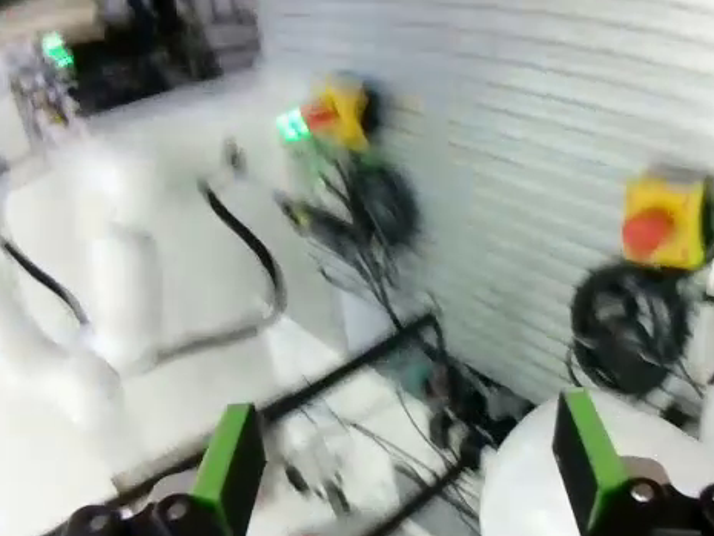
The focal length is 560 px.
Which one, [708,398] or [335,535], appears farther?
[335,535]

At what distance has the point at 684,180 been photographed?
1.497ft

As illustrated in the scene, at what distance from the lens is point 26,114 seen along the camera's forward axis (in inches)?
36.32

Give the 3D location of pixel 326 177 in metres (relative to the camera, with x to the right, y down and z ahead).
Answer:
(-0.050, -0.146, 0.893)

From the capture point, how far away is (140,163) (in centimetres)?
70.8

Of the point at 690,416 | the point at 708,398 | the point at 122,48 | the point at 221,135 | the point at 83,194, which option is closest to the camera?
the point at 708,398

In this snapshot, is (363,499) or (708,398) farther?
(363,499)

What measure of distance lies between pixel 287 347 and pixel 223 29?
209.1 centimetres

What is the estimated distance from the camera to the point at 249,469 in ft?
0.464

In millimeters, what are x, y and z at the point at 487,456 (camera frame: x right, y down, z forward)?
(189, 281, 778)

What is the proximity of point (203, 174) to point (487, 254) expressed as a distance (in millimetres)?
435

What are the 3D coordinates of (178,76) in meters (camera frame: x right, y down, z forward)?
(-1.112, -1.167, 3.183)

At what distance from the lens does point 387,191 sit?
0.834m

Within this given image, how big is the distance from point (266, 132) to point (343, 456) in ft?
2.248

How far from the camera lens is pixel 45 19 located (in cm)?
154.1

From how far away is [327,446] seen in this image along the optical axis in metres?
1.181

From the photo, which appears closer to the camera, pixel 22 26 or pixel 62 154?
pixel 62 154

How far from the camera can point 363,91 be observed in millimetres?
779

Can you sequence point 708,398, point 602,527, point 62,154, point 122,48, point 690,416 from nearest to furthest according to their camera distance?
point 602,527
point 708,398
point 690,416
point 62,154
point 122,48

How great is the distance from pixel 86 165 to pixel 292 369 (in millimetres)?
650

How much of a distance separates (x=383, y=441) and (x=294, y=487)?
1.062 ft

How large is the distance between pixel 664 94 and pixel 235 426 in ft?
1.647

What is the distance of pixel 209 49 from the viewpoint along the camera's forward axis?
9.306 feet
